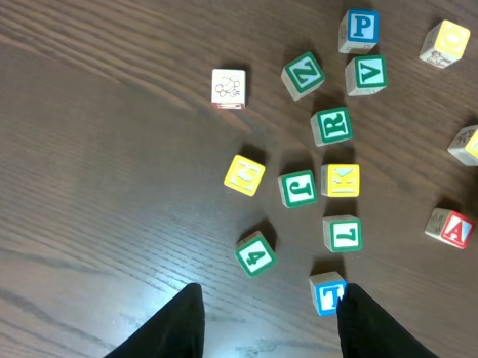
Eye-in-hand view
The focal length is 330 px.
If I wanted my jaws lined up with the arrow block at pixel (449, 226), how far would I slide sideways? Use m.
right by 0.175m
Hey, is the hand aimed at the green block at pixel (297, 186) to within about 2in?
no
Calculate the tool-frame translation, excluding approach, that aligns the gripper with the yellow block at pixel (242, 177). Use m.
left by 0.024m, down by 0.057m
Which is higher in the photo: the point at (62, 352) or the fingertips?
the fingertips
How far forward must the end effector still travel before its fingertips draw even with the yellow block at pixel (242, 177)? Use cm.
approximately 20.7cm
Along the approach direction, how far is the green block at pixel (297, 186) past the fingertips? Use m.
approximately 0.207m
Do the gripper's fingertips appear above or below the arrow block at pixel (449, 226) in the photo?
below
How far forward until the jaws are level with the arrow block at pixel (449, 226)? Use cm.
approximately 20.1cm
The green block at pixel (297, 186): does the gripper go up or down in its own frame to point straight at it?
down
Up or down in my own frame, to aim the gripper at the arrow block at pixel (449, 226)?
down
